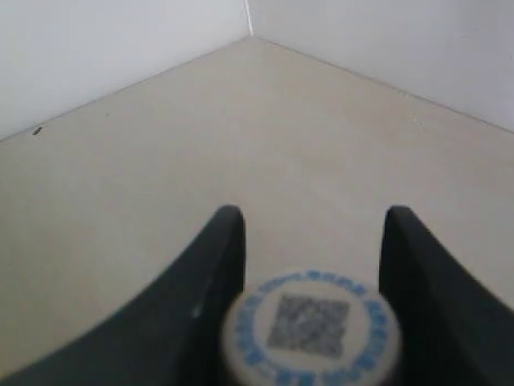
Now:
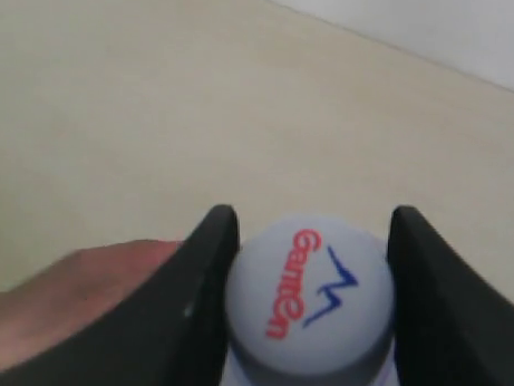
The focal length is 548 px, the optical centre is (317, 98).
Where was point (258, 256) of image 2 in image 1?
moved
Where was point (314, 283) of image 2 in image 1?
moved
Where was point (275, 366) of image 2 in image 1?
moved
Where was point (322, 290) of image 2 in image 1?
moved
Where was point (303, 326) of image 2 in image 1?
moved
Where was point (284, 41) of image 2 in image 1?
[471, 156]
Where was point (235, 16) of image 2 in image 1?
[413, 127]
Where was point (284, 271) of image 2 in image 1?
moved
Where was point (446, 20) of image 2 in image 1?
out of view
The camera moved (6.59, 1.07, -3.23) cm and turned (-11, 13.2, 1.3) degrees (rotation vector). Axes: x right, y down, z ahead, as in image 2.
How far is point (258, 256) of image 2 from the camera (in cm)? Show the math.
Same point in image 1: it moved, so can't triangulate
Depth by eye: about 9.9 cm
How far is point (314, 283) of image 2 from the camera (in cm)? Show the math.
Same point in image 1: it moved, so can't triangulate
Depth by eye: about 9.4 cm
